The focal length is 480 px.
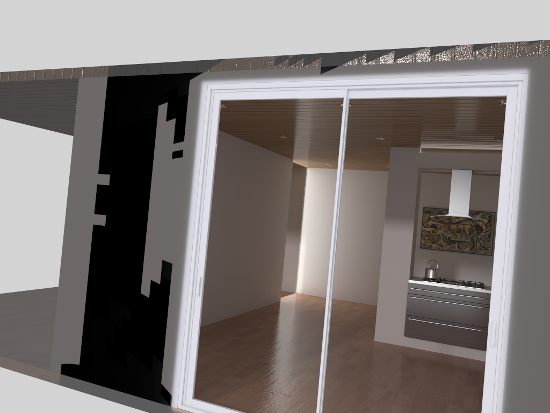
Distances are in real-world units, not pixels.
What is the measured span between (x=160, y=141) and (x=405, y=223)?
381 centimetres

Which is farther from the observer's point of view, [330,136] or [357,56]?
[330,136]

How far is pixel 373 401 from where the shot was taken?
432 cm

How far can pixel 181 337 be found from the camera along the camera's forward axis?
381 centimetres

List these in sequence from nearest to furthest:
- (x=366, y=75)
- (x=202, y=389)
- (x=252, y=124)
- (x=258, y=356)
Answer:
(x=366, y=75) < (x=202, y=389) < (x=258, y=356) < (x=252, y=124)

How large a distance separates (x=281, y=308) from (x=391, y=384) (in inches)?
143

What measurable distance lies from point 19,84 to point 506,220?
15.4 feet

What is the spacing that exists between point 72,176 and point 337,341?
394cm

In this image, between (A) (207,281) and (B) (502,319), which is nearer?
(B) (502,319)

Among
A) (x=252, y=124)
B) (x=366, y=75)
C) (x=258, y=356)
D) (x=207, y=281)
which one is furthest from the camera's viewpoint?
(x=207, y=281)

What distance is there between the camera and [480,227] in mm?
8823

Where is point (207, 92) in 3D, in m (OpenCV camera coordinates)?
(-0.55, -0.92, 3.85)

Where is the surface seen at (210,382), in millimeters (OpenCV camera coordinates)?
(-603, 1633, 4437)

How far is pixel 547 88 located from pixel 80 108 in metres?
3.75

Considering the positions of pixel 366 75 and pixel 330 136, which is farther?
pixel 330 136

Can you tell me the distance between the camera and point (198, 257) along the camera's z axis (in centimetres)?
382

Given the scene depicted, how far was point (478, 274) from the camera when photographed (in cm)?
881

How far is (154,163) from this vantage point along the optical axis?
4.01 m

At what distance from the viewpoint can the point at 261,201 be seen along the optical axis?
26.1 ft

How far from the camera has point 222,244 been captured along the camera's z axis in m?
6.86

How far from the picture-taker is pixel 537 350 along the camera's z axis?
9.24ft

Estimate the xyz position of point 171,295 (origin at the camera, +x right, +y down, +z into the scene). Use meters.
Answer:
(-0.84, 0.72, 3.87)

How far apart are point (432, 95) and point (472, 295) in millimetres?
3726
